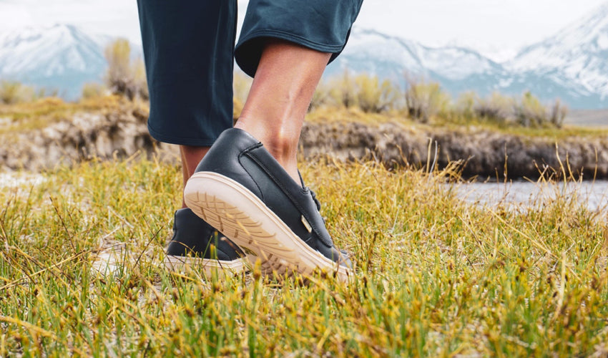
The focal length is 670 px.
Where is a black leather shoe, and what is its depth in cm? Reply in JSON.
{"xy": [262, 207], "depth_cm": 83.1}
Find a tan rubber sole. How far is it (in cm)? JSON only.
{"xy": [254, 226], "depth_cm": 83.2}
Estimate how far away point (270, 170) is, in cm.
85.1
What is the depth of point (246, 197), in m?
0.82
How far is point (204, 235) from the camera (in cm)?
98.9
